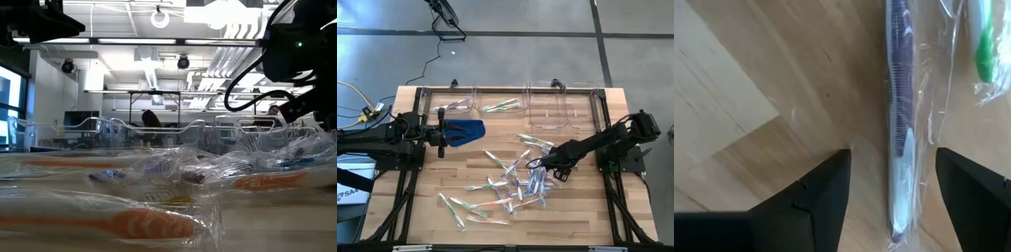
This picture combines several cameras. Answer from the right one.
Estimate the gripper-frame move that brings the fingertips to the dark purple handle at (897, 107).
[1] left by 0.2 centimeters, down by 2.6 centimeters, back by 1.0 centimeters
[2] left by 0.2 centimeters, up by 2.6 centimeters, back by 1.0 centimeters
2
